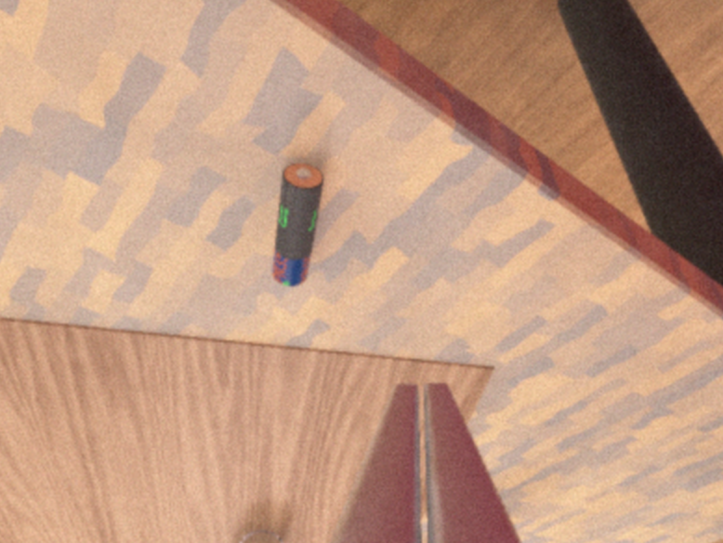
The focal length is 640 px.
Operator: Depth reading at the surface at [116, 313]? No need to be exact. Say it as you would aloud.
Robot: two hundred ninety-three millimetres
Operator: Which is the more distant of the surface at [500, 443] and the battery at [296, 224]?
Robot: the surface at [500, 443]
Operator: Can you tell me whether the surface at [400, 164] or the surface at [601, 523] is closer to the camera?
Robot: the surface at [400, 164]
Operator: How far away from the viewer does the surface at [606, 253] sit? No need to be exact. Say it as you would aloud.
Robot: two hundred fifty-five millimetres
